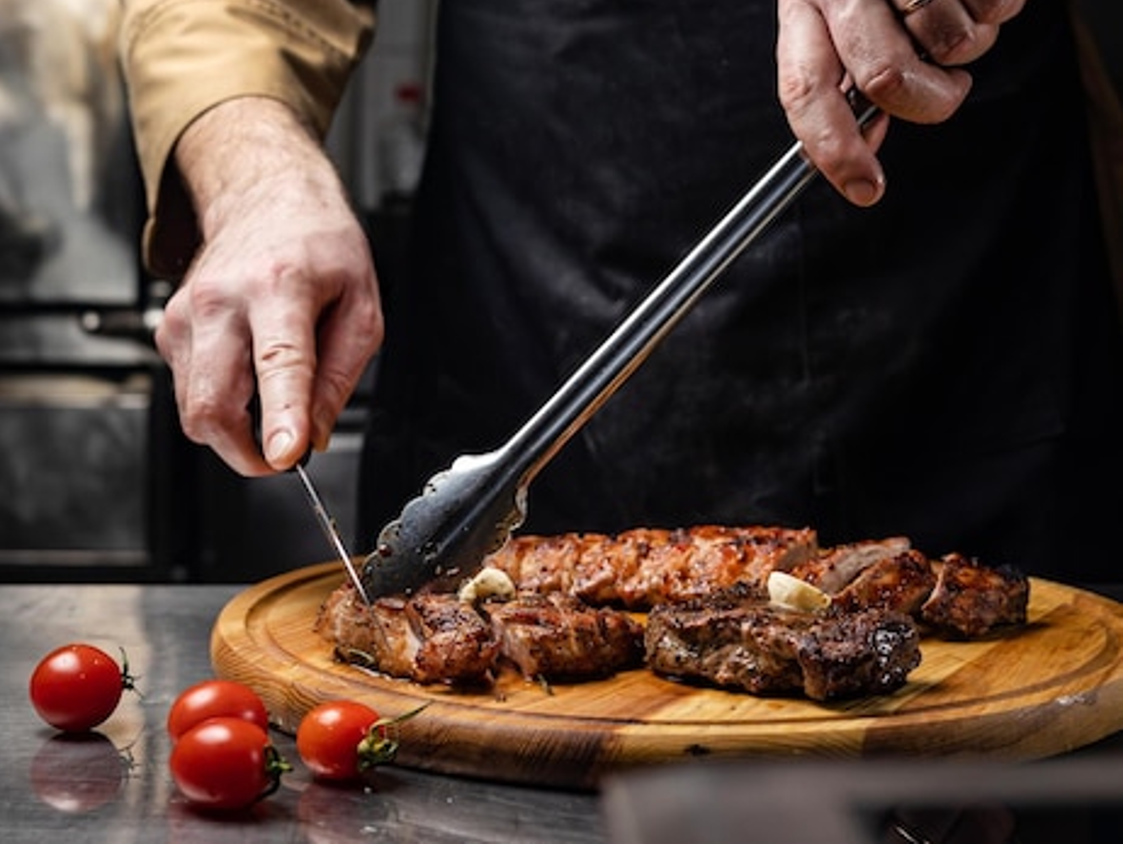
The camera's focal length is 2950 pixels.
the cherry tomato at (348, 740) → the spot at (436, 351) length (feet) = 1.9
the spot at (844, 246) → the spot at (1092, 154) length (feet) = 0.5
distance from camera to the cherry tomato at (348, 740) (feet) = 3.6
